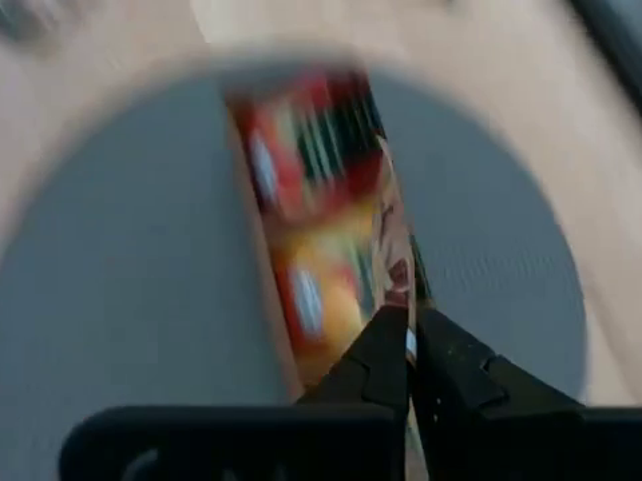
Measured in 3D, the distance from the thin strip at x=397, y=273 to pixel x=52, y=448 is 9.3 inches.
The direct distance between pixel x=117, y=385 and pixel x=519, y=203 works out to 11.1 inches.
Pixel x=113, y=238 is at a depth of 11.0 inches.
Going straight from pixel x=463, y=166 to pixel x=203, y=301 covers 7.8 inches.
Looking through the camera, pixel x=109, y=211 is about 11.2 inches away.
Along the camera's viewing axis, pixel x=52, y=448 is 9.6 inches out.
